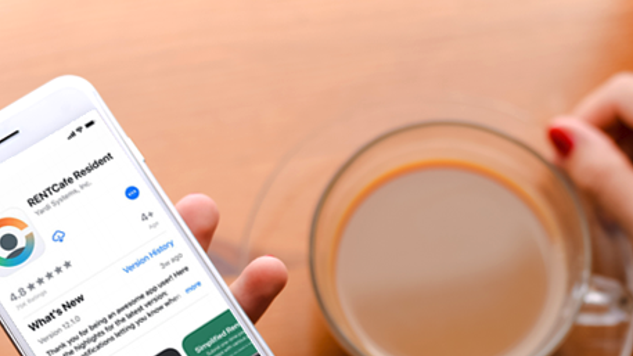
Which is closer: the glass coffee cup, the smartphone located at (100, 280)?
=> That's the smartphone.
